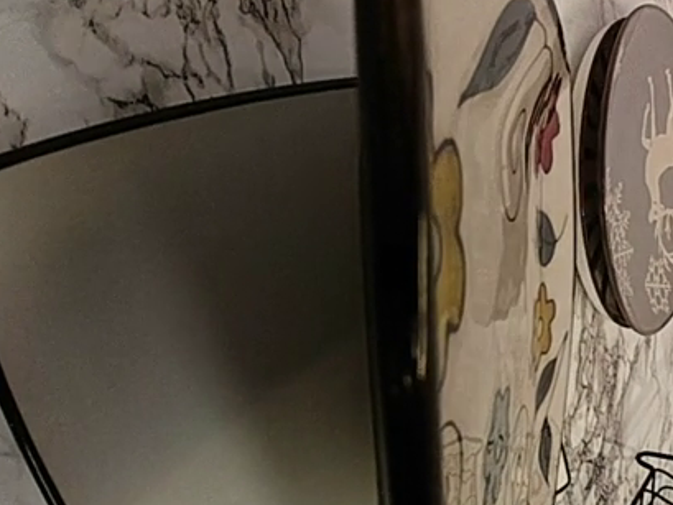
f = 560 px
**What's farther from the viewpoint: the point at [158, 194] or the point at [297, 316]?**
The point at [297, 316], by depth.

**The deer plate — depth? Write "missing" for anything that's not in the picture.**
324 mm, roughly.

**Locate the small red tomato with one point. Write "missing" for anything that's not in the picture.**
missing

